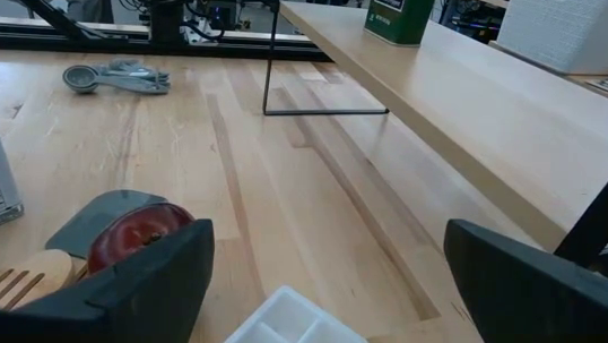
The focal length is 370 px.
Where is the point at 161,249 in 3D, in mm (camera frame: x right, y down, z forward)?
(-31, 17, 80)

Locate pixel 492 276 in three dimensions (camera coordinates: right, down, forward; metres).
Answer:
(0.044, 0.024, 0.086)

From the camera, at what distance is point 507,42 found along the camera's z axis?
114.6cm

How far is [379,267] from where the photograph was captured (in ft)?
1.014

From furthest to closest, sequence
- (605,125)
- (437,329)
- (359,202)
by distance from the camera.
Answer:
(359,202), (437,329), (605,125)

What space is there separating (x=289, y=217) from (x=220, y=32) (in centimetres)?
50.0

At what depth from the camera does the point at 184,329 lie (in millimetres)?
85

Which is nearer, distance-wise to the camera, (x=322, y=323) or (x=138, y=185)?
(x=322, y=323)

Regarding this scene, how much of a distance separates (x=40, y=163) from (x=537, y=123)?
1.353 ft

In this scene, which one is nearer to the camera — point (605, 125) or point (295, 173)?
point (605, 125)

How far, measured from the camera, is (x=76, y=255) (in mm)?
260

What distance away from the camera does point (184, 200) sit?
334 millimetres

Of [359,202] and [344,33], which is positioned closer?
[344,33]

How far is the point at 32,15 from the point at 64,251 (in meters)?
0.597

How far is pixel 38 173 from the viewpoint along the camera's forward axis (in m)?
0.334

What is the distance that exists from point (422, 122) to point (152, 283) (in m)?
0.172

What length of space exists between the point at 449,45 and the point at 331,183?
178 millimetres

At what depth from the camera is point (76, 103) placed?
452 millimetres

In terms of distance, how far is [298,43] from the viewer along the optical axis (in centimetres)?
74.0

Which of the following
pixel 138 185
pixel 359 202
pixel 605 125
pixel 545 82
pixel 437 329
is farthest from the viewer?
pixel 359 202

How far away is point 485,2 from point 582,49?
97.77 inches

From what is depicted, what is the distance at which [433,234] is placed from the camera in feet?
1.164

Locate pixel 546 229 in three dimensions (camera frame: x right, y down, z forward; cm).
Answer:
(9.3, 2.2, 14.1)
